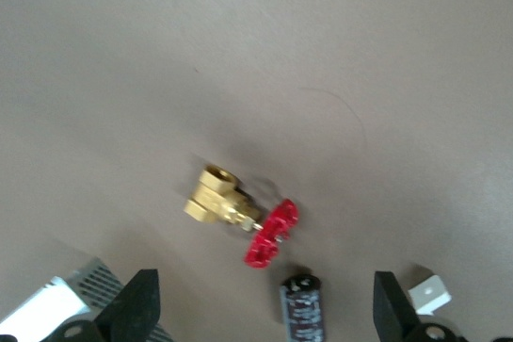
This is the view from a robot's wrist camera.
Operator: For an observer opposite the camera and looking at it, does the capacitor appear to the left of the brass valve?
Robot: yes
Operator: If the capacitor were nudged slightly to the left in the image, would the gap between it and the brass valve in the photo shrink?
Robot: yes
